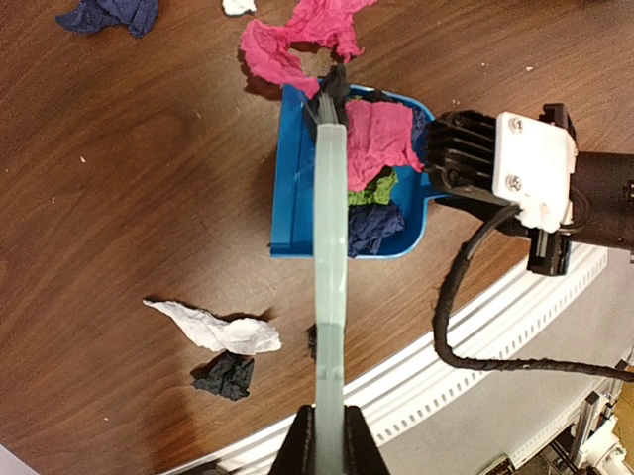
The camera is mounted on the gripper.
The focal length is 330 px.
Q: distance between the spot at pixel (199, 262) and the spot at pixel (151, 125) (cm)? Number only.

10.3

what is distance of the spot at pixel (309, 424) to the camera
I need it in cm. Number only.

8.0

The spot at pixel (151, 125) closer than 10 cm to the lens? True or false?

False.

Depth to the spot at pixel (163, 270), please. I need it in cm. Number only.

22.5

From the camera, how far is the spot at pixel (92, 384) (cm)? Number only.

23.8

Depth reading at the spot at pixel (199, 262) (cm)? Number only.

23.0

